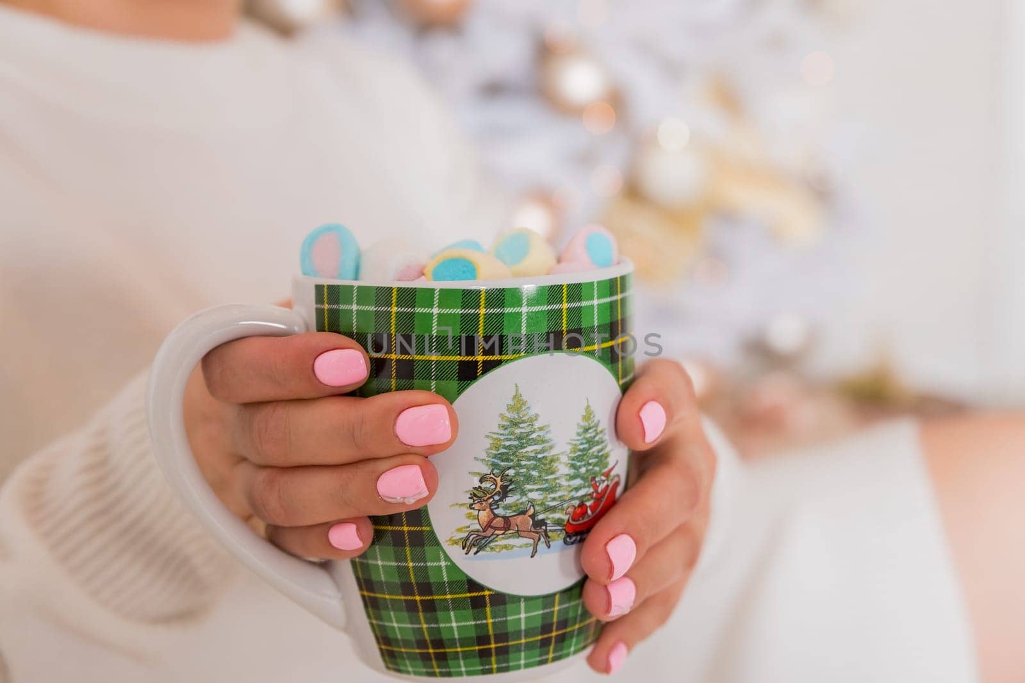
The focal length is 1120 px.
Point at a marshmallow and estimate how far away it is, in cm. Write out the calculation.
Pixel: (466, 266)
Endpoints: (425, 266), (507, 266)
Size in the image = 507 - 425 = 82 px
True size ≈ 2.2 cm
Depth = focal length × true size / size in the image = 1120 × 2.2 / 82 = 30.0 cm
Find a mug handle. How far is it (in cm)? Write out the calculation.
Pixel: (184, 459)
Endpoints: (184, 324), (334, 626)
Size in the image = √((334 - 184)² + (626 - 324)²) = 337 px
True size ≈ 8.9 cm
Depth = focal length × true size / size in the image = 1120 × 8.9 / 337 = 29.6 cm
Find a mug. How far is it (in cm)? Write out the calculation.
Pixel: (487, 479)
Endpoints: (364, 282), (548, 672)
Size in the image = √((548 - 364)² + (672 - 282)²) = 431 px
True size ≈ 11.5 cm
Depth = focal length × true size / size in the image = 1120 × 11.5 / 431 = 29.9 cm
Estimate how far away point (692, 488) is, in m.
0.343
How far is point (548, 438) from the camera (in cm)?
29.7
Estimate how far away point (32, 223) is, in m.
0.429
